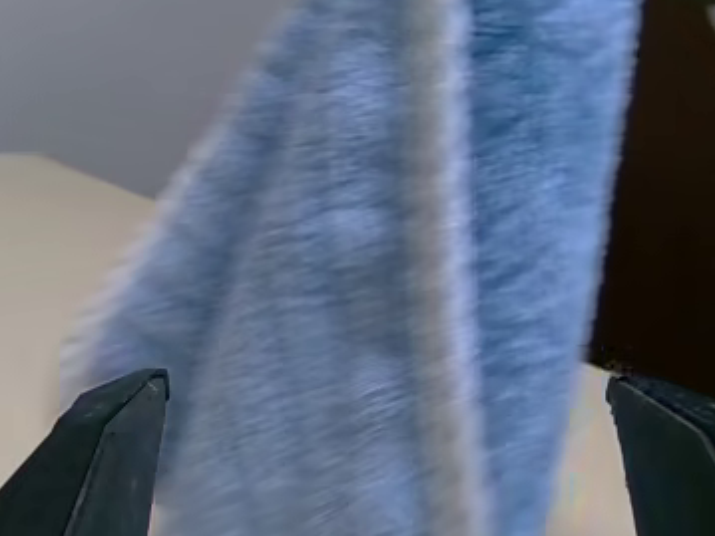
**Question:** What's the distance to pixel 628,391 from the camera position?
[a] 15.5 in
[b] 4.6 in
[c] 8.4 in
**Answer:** b

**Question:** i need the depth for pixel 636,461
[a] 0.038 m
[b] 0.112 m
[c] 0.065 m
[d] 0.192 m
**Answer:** b

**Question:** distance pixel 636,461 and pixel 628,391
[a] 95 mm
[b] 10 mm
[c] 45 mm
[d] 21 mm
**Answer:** b

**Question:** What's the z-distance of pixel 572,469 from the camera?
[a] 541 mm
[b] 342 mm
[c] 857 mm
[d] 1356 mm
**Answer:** a

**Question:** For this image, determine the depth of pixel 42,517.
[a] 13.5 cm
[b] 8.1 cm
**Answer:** b

